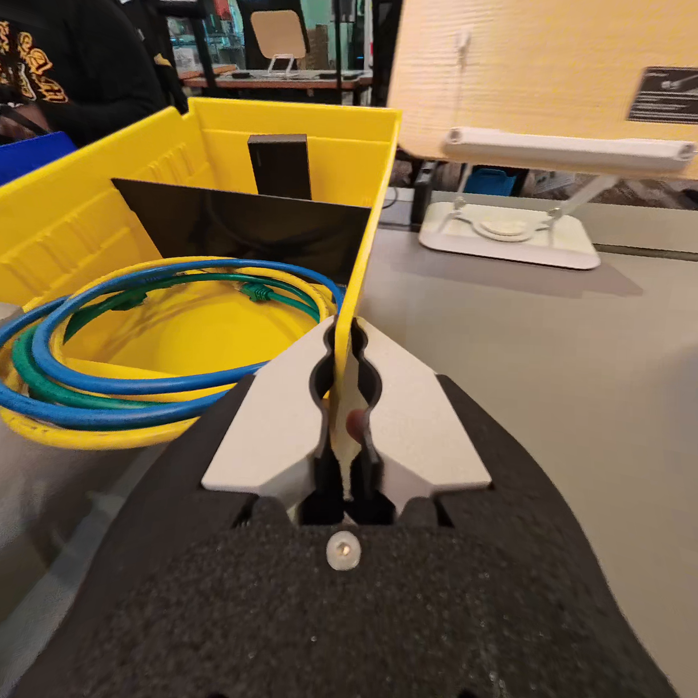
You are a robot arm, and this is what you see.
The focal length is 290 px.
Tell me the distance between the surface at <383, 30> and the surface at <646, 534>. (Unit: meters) 1.868 meters
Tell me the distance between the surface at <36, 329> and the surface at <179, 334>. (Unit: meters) 0.088 meters
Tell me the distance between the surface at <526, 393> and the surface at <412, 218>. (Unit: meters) 0.322 meters
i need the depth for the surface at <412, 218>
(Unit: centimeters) 45.2 centimeters
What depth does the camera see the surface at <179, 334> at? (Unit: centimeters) 23.0 centimeters
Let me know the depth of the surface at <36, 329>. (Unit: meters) 0.144 meters
